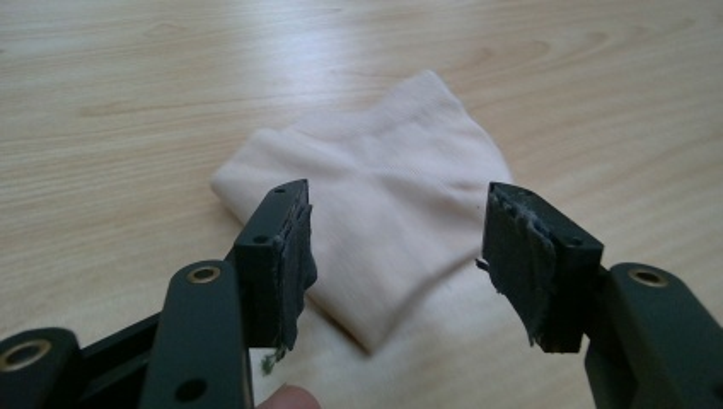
Q: At what distance from the camera does the spot at pixel (254,86) appear?
A: roughly 18.1 cm
Q: Can you measure the spot at pixel (536,138) to the spot at pixel (202,299)?
A: roughly 17.1 cm
Q: Could you figure out which of the spot at pixel (17,253) and the spot at pixel (652,116) is farther away?
A: the spot at pixel (652,116)
Q: If you measured from the camera, would the spot at pixel (536,138) or the spot at pixel (202,299) be closer?
A: the spot at pixel (202,299)
Q: From where this photo was taken, how far away is the spot at pixel (389,193)?
A: roughly 13.2 cm
Q: distance from camera to the spot at pixel (490,391)?
A: roughly 11.5 cm
